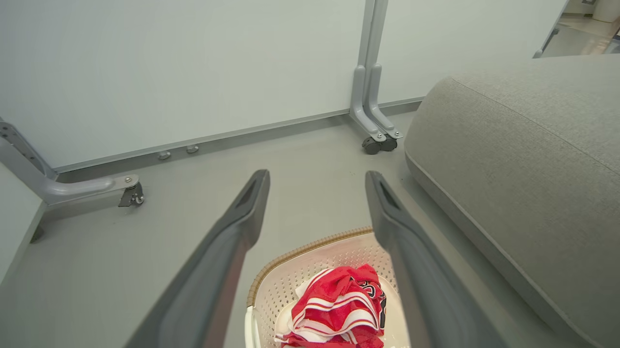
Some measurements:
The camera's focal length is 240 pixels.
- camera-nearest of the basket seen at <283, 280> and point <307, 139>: basket seen at <283, 280>
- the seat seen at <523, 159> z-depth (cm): 37.5
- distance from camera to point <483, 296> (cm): 48.4
